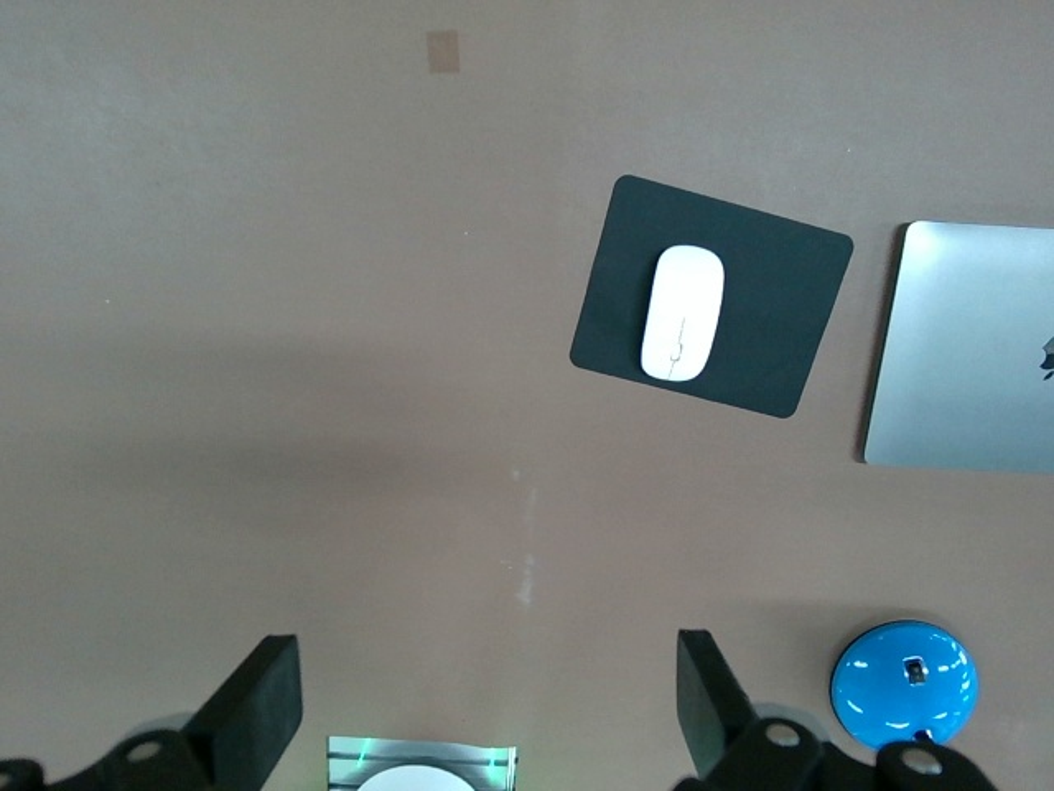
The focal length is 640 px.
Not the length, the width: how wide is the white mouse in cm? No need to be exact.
6

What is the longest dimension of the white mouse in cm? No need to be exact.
11

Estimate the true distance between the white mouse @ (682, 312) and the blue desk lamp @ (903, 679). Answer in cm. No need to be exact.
43

